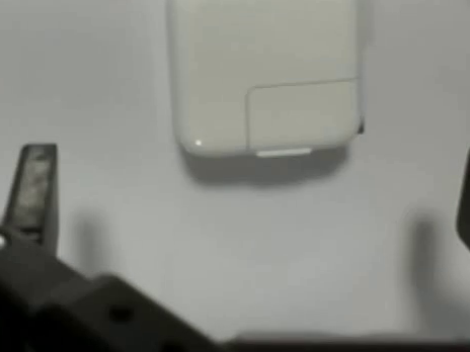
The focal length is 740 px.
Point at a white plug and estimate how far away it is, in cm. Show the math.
Location: (262, 21)
Endpoints: (171, 65), (357, 57)
Apparent size = √((357 − 171)² + (65 − 57)²) = 186 px
Real size ≈ 4.6 cm
Distance from the camera = focal length × real size ÷ apparent size = 740 × 4.6 ÷ 186 = 18.3 cm
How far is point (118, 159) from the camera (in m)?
0.213
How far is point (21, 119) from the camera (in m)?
0.212
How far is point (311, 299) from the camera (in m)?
0.219
